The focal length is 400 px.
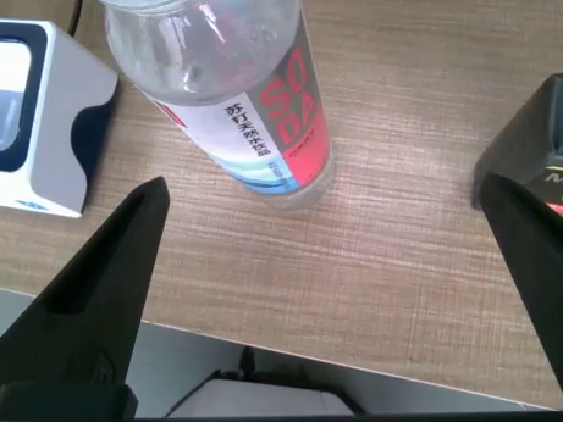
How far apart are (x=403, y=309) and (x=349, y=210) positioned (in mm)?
69

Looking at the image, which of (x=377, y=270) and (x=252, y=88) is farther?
(x=377, y=270)

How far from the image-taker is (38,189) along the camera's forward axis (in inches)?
9.56

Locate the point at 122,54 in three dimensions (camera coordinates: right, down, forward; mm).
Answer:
(-44, -44, 111)

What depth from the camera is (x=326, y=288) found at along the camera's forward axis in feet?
0.810

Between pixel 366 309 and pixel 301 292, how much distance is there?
1.63 inches

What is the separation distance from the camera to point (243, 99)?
0.391 feet

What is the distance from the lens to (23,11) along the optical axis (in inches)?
13.53

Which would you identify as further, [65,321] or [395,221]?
[395,221]

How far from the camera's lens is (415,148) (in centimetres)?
25.6

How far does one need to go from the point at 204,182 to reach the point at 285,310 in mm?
104

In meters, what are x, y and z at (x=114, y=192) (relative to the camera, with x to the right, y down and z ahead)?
(-0.121, -0.014, 0.290)

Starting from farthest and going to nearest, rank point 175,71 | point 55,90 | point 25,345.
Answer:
point 55,90 > point 175,71 > point 25,345

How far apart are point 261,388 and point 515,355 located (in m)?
0.626

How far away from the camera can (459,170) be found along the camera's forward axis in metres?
0.247

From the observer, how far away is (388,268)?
242mm

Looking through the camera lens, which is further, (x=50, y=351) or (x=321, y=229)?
(x=321, y=229)

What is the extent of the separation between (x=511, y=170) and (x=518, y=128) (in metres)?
0.019

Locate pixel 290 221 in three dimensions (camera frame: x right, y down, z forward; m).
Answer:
(0.006, 0.007, 0.261)

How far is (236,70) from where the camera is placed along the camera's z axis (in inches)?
4.36

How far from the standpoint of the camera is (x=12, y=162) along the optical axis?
237 mm

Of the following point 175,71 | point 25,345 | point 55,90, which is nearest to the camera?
point 25,345

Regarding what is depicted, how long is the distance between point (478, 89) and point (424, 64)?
0.129 ft
